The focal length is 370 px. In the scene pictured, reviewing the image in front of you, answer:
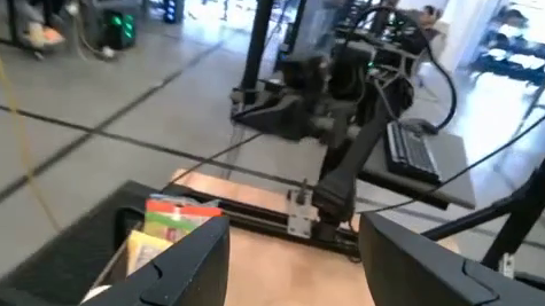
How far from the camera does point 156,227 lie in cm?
58.7

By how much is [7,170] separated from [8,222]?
50.8cm

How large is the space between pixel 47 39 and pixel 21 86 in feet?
3.00

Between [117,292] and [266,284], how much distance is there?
0.67 m

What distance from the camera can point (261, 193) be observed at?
0.96 metres

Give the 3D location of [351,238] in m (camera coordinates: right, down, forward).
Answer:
(0.181, 0.198, 0.856)

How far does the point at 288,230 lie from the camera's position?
0.83 m

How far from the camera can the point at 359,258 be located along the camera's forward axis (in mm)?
820

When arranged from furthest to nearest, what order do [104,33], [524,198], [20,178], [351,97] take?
[104,33], [20,178], [524,198], [351,97]

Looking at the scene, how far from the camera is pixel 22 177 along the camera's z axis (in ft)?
6.90

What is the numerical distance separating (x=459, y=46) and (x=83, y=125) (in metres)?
4.49

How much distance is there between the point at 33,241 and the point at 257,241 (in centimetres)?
145.7

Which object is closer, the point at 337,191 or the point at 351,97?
the point at 351,97

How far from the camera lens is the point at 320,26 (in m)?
1.23

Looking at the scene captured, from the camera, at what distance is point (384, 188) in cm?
108.2

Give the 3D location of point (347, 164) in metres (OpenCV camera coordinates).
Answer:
(0.155, 0.024, 0.785)

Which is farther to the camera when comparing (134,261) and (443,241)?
(443,241)

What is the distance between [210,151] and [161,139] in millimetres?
403

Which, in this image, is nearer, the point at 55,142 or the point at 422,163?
the point at 422,163

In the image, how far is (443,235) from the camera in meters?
0.78

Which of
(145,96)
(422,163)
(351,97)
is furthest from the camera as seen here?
(145,96)

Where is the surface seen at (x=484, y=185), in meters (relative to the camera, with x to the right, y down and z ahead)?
(1.809, 0.276, 3.222)

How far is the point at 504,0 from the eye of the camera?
4.59 meters
